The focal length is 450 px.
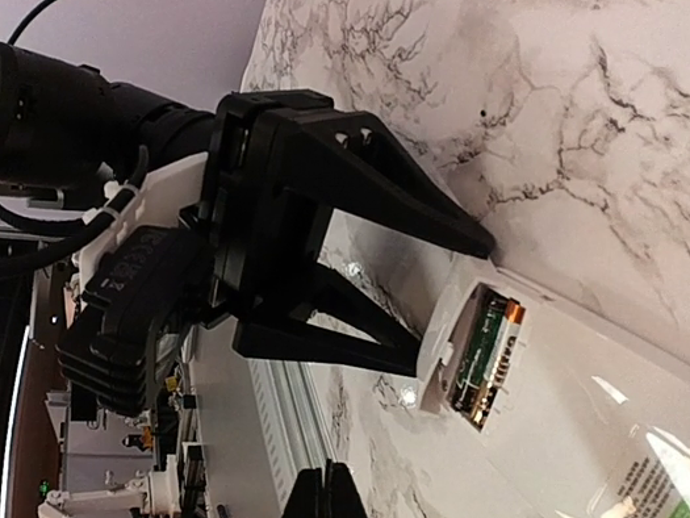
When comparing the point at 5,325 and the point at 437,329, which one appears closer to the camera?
the point at 437,329

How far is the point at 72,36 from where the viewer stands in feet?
1.716

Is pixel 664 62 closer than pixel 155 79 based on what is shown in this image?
Yes

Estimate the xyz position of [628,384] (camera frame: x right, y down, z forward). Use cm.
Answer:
(6.7, 2.9, 9.0)

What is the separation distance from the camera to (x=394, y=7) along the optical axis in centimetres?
23.0

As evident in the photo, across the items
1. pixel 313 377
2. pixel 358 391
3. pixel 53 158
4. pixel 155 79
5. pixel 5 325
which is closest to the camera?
pixel 53 158

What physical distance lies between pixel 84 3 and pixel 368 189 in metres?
0.614

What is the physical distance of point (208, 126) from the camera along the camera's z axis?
0.605ft

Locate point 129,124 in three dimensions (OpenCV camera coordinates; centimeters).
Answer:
(-9.8, -6.2, 18.4)

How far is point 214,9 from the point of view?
1.822 ft

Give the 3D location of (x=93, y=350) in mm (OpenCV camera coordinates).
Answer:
(-56, 21, 90)

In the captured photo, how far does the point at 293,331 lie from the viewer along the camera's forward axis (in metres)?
0.177

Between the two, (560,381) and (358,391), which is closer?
(560,381)

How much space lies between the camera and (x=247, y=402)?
17.73 inches

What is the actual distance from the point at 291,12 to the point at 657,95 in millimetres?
400

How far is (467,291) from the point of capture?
0.478 feet

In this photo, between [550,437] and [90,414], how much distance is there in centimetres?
363.8

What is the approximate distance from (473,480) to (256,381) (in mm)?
297

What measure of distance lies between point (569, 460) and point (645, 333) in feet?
0.128

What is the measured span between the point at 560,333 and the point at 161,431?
10.676ft

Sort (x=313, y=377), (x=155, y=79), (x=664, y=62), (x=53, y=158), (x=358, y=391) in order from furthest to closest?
(x=155, y=79)
(x=313, y=377)
(x=358, y=391)
(x=53, y=158)
(x=664, y=62)

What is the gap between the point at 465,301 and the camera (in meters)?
0.145

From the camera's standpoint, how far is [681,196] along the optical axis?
0.309ft
